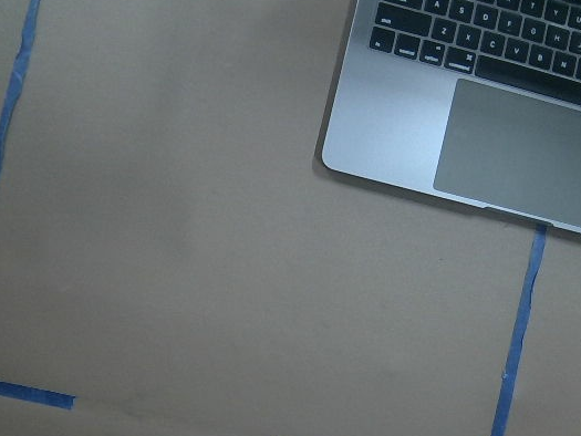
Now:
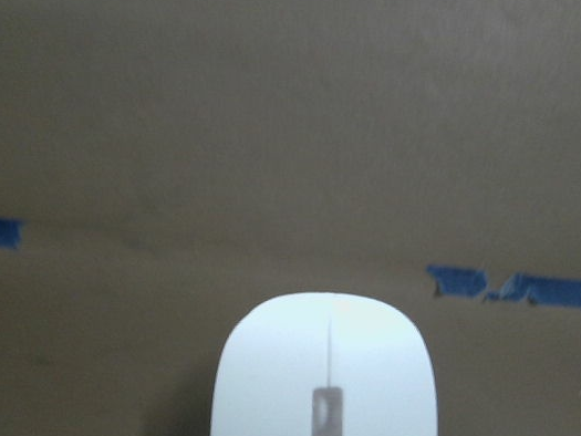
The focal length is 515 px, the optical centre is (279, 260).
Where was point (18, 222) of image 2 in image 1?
[73, 397]
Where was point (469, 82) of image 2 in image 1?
[302, 351]
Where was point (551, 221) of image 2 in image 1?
[336, 422]
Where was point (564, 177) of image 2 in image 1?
[345, 401]
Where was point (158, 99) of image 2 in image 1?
[151, 344]
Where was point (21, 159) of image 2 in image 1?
[80, 366]
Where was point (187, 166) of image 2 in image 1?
[161, 377]
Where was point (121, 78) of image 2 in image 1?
[134, 332]
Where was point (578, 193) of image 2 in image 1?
[351, 409]
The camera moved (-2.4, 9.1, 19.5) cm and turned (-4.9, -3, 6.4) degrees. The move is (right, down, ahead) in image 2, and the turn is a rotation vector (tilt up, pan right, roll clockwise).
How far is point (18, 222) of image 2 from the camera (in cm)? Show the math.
In image 1: (73, 397)
Lens distortion: small
Without the rotation = (73, 397) rotated by (4.9, 3, -6.4) degrees = (121, 368)
Shift in y = 368 − 222 = 146 px
Pixels from centre = 368 − 260 = 108 px
Depth = (focal length × move down − pixels from centre × move ahead) / shift = (515 × 9.1 − 108 × 19.5) / 146 = (4686.5 − 2106) / 146 = 2580.5 / 146 = 17.7 cm
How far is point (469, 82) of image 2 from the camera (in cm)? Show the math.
In image 1: (302, 351)
Lens distortion: small
Without the rotation = (302, 351) rotated by (4.9, 3, -6.4) degrees = (336, 302)
Shift in y = 302 − 82 = 220 px
Pixels from centre = 302 − 260 = 42 px
Depth = (focal length × move down − pixels from centre × move ahead) / shift = (515 × 9.1 − 42 × 19.5) / 220 = (4686.5 − 819) / 220 = 3867.5 / 220 = 17.6 cm
